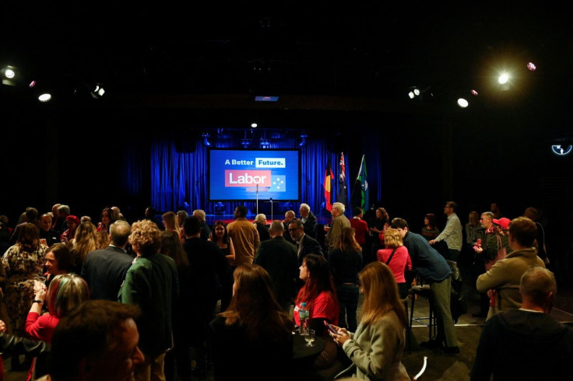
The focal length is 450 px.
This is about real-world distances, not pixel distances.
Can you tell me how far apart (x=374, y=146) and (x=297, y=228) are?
7.93 m

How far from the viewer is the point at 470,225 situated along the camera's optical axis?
25.3 feet

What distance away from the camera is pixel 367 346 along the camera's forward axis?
250 cm

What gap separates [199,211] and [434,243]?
367 cm

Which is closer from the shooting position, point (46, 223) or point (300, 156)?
point (46, 223)

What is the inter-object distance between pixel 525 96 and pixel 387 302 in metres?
6.72

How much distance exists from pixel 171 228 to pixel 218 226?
1088mm

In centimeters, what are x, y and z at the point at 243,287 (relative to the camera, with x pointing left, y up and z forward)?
(21, -47, 221)

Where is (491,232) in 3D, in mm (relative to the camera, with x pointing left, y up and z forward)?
(-2370, -490, 5238)

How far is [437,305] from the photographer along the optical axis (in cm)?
484

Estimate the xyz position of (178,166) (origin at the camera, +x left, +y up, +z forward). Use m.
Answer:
(4.20, 0.95, 17.64)

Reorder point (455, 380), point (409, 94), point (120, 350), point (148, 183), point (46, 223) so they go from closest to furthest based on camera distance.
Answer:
point (120, 350), point (455, 380), point (46, 223), point (409, 94), point (148, 183)

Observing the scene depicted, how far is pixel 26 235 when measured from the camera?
13.4 ft

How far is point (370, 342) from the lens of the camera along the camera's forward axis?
2.46 metres

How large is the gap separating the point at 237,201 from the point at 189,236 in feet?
38.5

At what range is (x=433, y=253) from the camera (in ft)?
16.0

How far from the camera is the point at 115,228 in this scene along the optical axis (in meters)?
3.36

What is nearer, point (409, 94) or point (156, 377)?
point (156, 377)

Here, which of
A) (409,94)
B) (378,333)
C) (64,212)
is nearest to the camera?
(378,333)

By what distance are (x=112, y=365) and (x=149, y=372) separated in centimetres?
208

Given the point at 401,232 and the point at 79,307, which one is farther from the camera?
the point at 401,232

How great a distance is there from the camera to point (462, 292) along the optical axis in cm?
766

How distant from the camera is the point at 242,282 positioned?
2.22 meters
